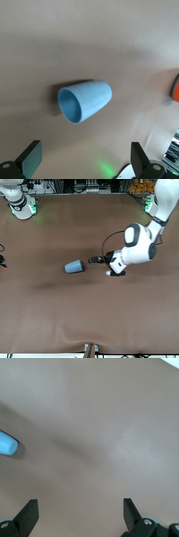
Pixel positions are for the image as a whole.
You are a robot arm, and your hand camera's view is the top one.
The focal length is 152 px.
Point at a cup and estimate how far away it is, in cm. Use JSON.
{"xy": [84, 100], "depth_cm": 27.8}
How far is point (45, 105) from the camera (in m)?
0.301
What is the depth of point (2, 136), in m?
0.266
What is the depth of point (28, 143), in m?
0.309
